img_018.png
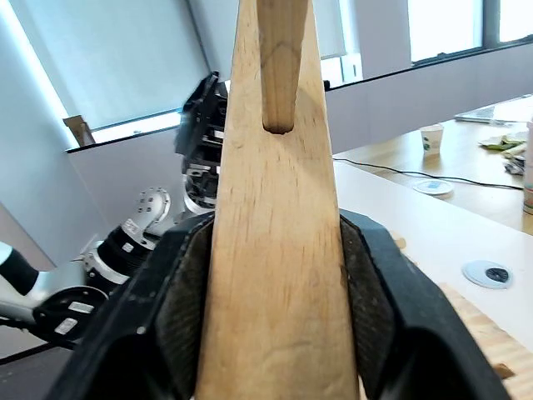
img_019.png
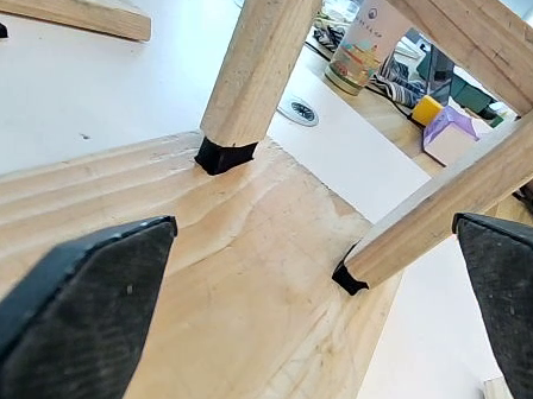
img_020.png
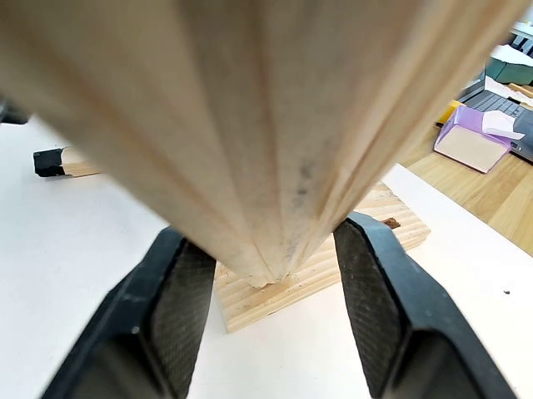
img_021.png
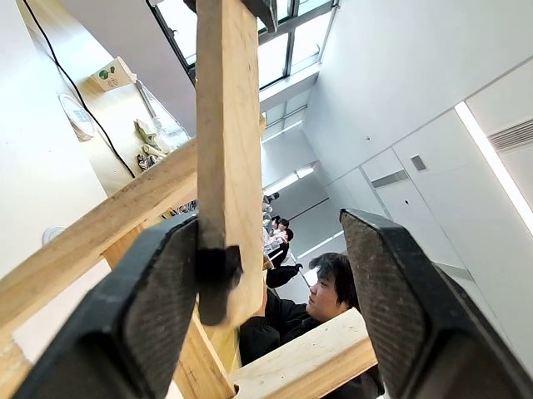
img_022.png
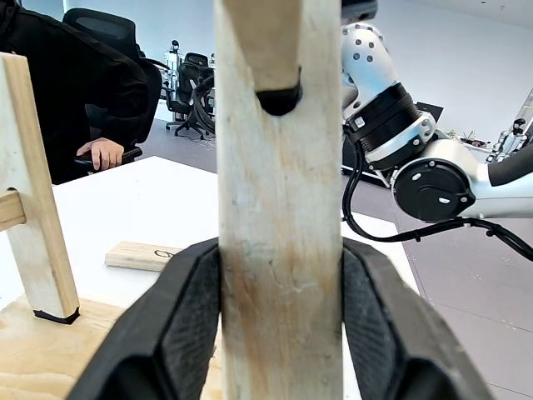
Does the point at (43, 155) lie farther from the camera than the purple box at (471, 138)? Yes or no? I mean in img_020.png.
no
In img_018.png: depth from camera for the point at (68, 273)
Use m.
Its depth is about 0.291m.
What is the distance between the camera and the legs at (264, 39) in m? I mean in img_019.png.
I'd say 0.168m.
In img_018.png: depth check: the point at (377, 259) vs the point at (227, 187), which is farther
the point at (227, 187)
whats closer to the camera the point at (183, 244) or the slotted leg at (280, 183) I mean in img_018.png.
The point at (183, 244) is closer to the camera.
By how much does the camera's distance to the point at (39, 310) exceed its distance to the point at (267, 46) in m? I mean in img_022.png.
The point at (39, 310) is farther by 0.173m.
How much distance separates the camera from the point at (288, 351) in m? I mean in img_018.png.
Roughly 0.067m from the viewpoint.
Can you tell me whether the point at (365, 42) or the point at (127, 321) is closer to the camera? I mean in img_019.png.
That would be the point at (127, 321).
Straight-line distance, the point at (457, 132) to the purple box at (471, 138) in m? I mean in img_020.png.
Just about 0.021m.
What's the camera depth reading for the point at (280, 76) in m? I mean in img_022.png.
Roughly 0.066m from the viewpoint.
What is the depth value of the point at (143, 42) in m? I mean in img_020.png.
0.032m, roughly.
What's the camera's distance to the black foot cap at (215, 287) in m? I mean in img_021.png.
Roughly 0.082m.
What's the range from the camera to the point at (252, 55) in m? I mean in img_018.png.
It's 0.114m away.
